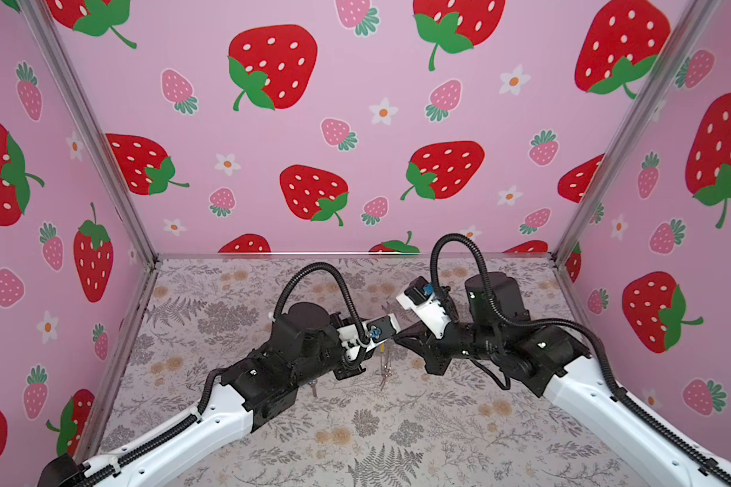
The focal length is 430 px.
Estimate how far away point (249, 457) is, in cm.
88.0
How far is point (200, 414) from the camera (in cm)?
50.1
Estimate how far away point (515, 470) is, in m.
0.865
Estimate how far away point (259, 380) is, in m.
0.558
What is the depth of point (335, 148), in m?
1.024
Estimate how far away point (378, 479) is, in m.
0.852
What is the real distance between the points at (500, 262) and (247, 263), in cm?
72.4
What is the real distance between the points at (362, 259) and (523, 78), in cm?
57.6
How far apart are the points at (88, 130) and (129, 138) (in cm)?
9.0
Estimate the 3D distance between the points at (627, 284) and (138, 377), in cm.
115.3
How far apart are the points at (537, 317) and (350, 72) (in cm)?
74.5
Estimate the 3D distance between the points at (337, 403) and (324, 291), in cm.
32.2
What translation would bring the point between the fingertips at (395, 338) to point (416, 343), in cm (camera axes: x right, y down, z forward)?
3.4, 0.7, -2.0
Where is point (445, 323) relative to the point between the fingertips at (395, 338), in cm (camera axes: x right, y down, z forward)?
6.6, -3.1, -8.2
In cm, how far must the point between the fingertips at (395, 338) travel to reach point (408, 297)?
11.9
